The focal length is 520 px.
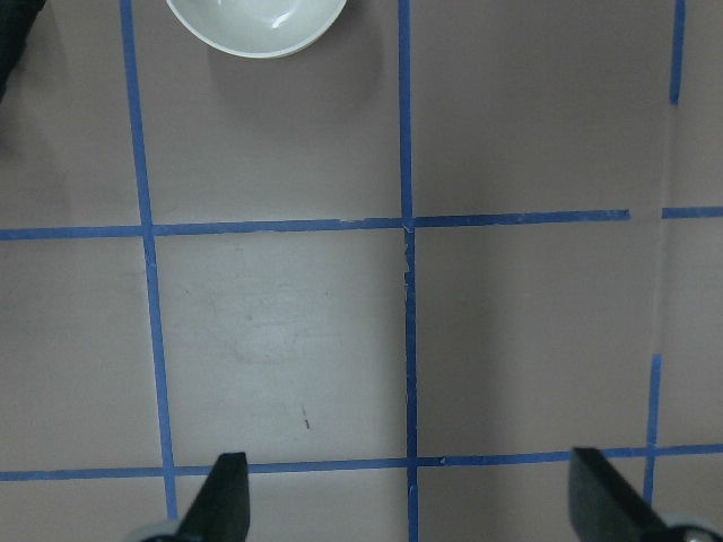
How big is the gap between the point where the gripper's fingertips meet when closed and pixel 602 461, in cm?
5.6

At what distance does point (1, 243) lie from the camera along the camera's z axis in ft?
1.561

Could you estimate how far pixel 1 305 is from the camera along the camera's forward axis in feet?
1.592

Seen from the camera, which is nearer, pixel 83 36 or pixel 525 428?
pixel 83 36

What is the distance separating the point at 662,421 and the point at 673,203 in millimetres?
217

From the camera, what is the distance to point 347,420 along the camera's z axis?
51.2 centimetres

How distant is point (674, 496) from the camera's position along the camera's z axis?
53.5 centimetres

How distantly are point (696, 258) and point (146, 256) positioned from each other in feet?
1.689

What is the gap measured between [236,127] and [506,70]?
244 millimetres

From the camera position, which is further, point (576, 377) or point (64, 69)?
point (576, 377)

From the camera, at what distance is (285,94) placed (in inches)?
18.17

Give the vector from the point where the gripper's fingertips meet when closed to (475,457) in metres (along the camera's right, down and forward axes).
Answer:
(0.097, 0.129, 0.361)

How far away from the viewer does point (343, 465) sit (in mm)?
519

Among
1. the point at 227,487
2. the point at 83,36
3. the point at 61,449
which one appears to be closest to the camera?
the point at 227,487

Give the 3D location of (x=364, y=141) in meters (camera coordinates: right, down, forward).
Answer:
(-0.002, -0.115, 0.469)

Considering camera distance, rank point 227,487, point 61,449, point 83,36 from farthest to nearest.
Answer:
point 61,449
point 83,36
point 227,487

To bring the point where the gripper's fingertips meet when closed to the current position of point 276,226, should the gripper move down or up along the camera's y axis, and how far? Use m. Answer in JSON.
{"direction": "up", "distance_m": 0.099}

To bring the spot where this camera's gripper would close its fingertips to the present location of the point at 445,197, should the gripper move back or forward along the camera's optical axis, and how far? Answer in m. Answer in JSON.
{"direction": "forward", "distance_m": 0.318}

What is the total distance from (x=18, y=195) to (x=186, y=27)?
0.218 meters

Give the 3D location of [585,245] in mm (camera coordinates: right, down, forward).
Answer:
(205, -23, 489)

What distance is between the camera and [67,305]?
0.487 meters

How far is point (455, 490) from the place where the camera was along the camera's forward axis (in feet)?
1.728

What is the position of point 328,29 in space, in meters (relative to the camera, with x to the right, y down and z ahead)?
(-0.033, -0.209, 0.454)

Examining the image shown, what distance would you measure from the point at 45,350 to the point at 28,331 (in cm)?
2.3

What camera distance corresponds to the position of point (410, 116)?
0.467m

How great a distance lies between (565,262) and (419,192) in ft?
0.502
